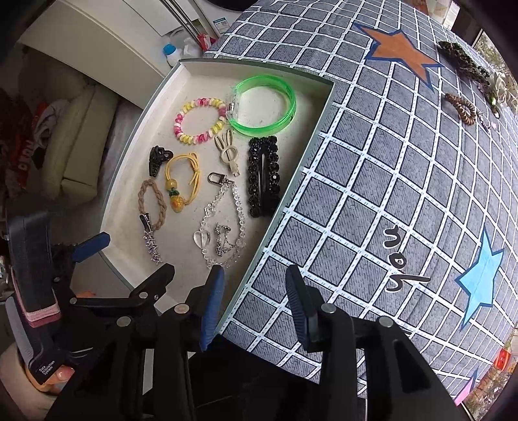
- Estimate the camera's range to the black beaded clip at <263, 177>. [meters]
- Maybe 0.184 m.
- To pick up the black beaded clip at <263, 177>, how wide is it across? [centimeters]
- 2.9 cm, roughly.
